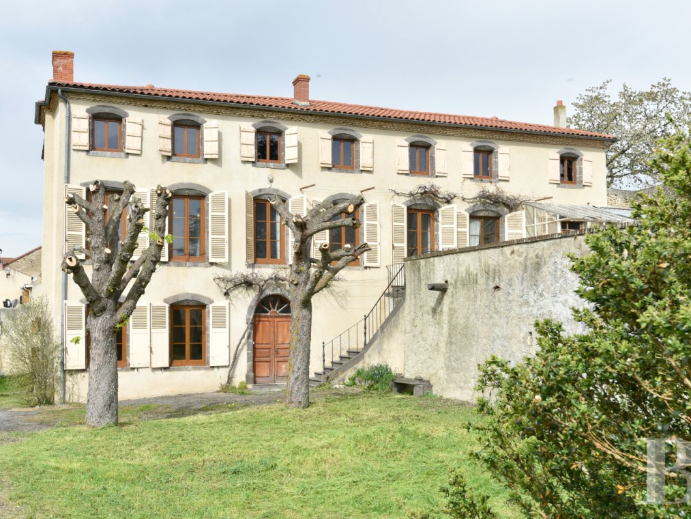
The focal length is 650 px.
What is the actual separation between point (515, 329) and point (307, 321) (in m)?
3.84

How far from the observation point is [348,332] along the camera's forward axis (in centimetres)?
1828

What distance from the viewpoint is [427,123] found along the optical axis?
1917cm

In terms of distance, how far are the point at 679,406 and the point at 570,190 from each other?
63.7 feet

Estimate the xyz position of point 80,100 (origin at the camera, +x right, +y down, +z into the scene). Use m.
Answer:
(-6.70, -4.01, 16.32)

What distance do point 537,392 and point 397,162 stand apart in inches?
653

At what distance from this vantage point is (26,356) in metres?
16.2

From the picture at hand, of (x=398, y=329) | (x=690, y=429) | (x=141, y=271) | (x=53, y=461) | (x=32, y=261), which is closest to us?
(x=690, y=429)

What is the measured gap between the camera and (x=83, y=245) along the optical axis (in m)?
16.1

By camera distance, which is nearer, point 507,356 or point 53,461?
point 53,461

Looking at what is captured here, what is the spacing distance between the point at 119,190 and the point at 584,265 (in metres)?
15.5

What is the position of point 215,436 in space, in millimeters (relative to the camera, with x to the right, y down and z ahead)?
(-1903, 2585, 9456)

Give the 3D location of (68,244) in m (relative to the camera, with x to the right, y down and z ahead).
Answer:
(-6.88, -0.38, 16.05)

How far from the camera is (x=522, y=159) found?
66.2 feet

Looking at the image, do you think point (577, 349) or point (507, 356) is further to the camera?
point (507, 356)

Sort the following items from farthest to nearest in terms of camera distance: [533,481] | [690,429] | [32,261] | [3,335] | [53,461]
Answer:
[32,261]
[3,335]
[53,461]
[533,481]
[690,429]

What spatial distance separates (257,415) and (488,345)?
4.40 meters

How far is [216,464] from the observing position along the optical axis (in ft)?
25.5

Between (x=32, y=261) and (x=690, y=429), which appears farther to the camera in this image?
(x=32, y=261)

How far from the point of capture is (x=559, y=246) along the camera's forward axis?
1042 centimetres

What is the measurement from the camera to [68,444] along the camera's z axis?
9.00 meters

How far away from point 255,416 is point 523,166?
500 inches

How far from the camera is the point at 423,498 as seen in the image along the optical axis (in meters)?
6.18
